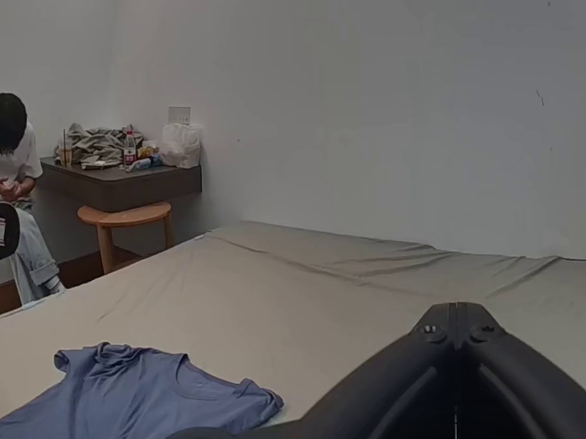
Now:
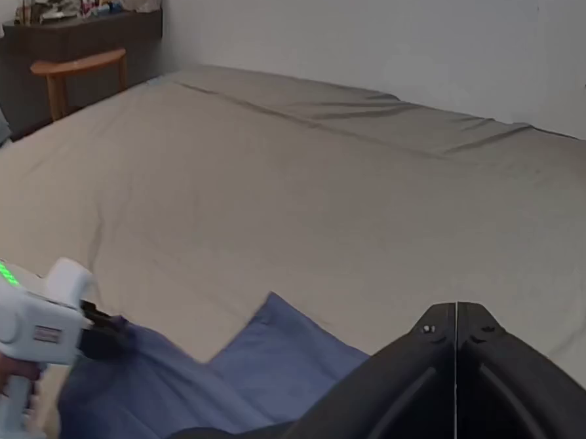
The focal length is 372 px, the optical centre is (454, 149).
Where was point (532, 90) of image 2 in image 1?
[556, 224]
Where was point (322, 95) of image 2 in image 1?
[364, 251]
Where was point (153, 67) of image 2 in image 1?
[197, 223]
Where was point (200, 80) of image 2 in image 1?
[246, 238]
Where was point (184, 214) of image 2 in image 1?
[264, 374]
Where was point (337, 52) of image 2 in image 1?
[372, 208]
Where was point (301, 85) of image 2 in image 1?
[342, 241]
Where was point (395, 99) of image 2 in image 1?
[431, 249]
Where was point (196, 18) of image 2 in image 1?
[234, 176]
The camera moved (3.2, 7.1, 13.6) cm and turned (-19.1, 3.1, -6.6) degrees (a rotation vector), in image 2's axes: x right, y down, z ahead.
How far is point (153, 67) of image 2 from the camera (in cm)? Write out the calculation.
Same point in image 1: (197, 223)
Lens distortion: too large to triangulate
Depth by eye ≈ 144.3 cm
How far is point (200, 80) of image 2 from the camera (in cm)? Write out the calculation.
Same point in image 1: (246, 238)
Lens distortion: too large to triangulate
Depth by eye ≈ 119.7 cm
